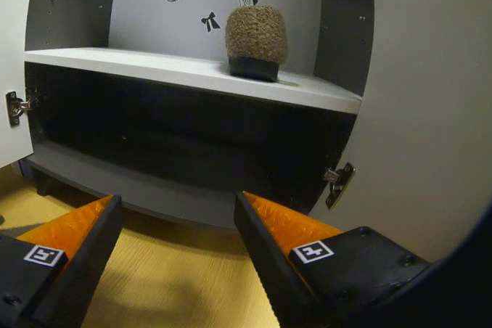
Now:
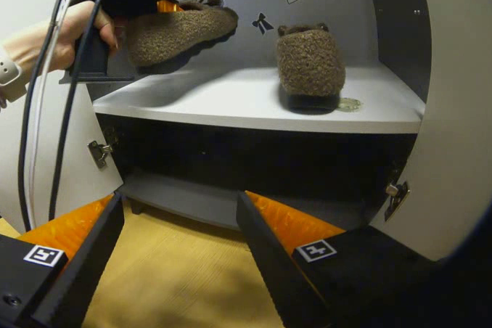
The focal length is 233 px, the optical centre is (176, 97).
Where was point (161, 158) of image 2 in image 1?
[77, 135]
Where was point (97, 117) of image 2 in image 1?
[25, 66]
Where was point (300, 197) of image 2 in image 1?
[224, 186]
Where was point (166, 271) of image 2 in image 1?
hidden
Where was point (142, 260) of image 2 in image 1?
hidden
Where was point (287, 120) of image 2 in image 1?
[229, 81]
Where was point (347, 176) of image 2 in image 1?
[274, 173]
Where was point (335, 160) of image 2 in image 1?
[260, 159]
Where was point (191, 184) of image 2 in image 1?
[106, 162]
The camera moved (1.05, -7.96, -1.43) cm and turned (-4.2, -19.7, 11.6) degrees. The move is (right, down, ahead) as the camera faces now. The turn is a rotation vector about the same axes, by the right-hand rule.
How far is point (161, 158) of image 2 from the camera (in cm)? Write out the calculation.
Same point in image 1: (77, 135)
Lens distortion: too large to triangulate
Depth ≈ 52.2 cm
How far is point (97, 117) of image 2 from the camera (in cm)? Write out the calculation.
Same point in image 1: (25, 66)
Lens distortion: too large to triangulate
Depth ≈ 40.5 cm
